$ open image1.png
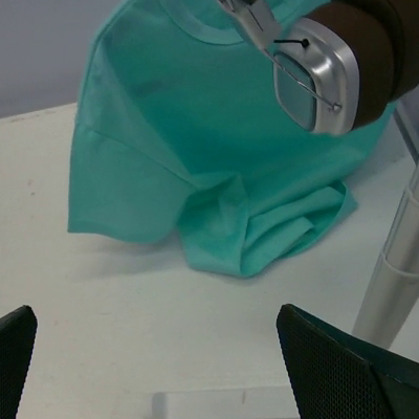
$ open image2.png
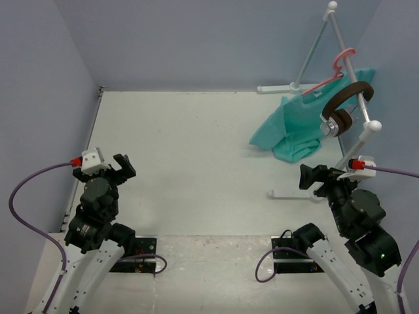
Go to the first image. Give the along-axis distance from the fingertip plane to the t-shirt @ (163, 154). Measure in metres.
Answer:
0.249
